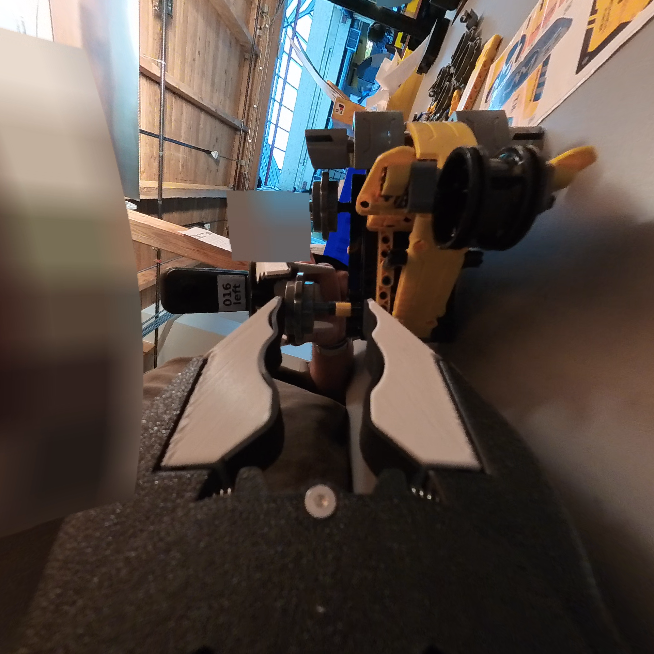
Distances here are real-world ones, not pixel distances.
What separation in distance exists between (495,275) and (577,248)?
45mm

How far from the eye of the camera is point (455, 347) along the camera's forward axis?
168 mm

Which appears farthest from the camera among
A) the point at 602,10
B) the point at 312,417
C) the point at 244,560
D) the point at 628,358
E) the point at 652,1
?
the point at 312,417

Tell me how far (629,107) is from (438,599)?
0.548 ft

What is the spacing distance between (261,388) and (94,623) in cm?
5.1

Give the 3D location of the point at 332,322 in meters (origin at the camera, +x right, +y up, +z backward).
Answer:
(0.007, 0.005, -0.311)

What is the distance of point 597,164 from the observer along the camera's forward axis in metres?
0.11

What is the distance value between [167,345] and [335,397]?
4396 mm

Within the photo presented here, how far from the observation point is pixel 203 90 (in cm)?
409.8

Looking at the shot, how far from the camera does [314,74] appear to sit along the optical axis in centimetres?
113.3

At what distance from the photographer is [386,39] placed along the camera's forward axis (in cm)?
356.0

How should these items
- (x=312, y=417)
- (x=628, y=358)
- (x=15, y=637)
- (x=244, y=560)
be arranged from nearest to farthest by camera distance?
(x=244, y=560) < (x=628, y=358) < (x=15, y=637) < (x=312, y=417)

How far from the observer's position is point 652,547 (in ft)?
0.21

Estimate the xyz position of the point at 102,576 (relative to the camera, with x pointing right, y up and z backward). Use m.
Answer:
(-0.037, -0.041, -0.045)

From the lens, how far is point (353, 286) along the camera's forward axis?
173mm

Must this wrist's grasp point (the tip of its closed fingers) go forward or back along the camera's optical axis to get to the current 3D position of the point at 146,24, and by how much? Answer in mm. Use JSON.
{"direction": "forward", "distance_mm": 2682}

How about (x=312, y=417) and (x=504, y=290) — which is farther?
(x=312, y=417)

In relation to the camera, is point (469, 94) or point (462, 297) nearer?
point (462, 297)

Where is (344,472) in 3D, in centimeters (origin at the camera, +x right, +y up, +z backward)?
(2.0, -16.1, -30.2)

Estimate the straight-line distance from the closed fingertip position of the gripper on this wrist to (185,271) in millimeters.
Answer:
178

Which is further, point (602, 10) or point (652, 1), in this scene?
point (602, 10)

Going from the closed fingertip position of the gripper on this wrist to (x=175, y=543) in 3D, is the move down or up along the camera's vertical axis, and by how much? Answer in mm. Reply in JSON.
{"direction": "down", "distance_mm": 51}

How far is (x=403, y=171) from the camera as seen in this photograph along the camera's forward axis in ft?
0.35

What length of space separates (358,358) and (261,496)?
1.257 ft

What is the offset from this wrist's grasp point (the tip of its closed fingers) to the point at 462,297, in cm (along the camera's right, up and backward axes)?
(8.8, 0.5, -2.5)

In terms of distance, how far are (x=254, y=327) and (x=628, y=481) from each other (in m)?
0.12

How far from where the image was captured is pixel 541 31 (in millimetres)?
182
